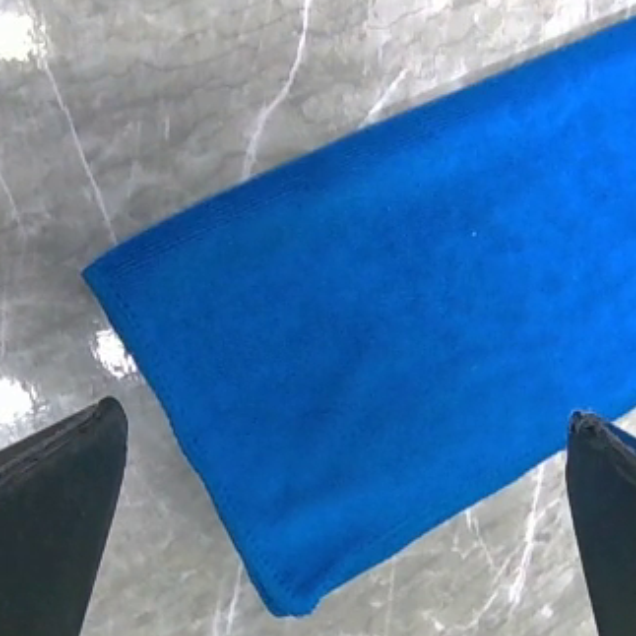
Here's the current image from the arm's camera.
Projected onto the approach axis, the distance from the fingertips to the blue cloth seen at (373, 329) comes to 89mm.
